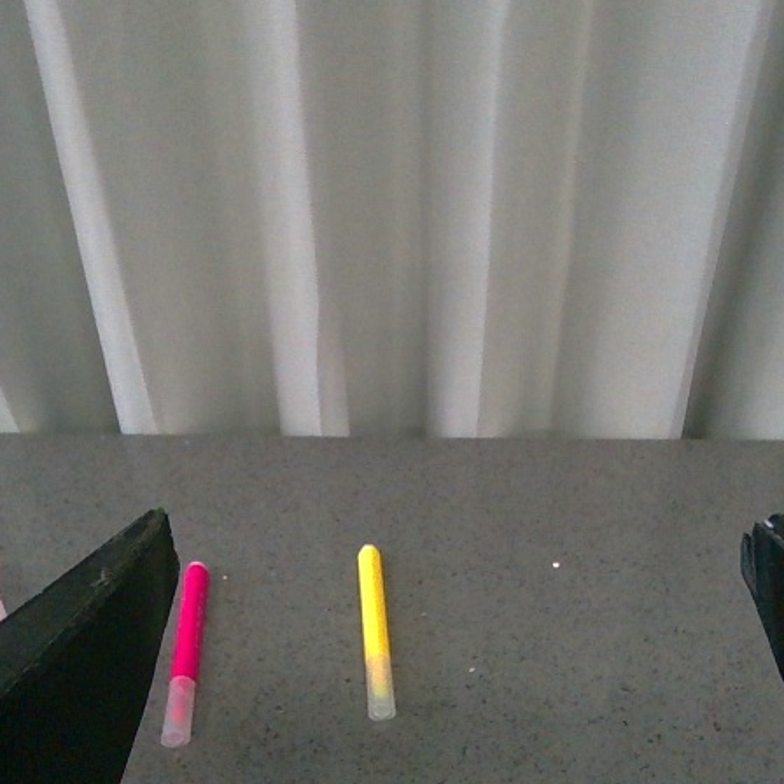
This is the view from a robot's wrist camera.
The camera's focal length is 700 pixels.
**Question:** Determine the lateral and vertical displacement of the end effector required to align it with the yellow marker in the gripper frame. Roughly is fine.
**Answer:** left 20 millimeters, then down 289 millimeters

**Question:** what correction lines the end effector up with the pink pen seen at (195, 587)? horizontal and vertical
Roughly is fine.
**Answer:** left 143 millimeters, then down 290 millimeters

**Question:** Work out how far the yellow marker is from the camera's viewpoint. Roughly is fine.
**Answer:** 449 millimeters

